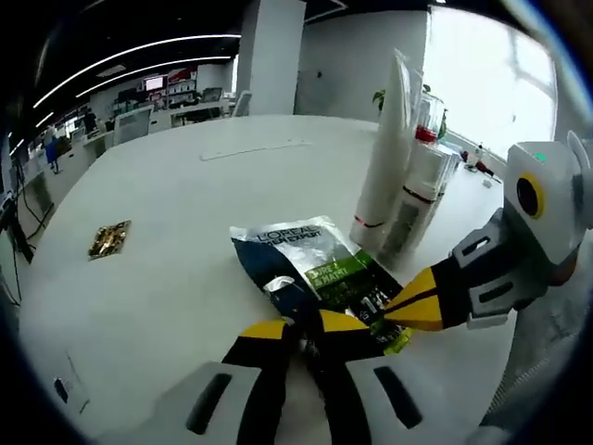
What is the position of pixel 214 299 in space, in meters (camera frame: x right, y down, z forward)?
(-0.068, 0.062, 0.137)

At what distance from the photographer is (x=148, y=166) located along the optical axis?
33.6 cm

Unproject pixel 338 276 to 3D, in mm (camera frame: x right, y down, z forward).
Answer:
(32, 45, 157)

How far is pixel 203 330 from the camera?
115 millimetres

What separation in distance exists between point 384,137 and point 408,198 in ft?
0.167

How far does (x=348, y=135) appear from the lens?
65.6 cm

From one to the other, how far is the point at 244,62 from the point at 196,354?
127.68 inches

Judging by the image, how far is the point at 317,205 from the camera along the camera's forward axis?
25.8cm

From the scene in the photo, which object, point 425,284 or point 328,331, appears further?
point 425,284

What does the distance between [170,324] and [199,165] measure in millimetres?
313

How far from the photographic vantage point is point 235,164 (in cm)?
34.6

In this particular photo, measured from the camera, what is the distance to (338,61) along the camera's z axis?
7.544 ft

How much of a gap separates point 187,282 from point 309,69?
3862mm

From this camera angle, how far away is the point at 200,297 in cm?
13.6

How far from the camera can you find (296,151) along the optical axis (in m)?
0.432

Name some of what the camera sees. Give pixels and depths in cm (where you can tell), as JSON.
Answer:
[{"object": "small gold packet", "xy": [108, 238]}, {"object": "tall white tube", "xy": [389, 148], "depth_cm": 13.0}]

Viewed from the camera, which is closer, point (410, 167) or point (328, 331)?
point (328, 331)

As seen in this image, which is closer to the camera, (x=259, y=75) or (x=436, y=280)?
(x=436, y=280)
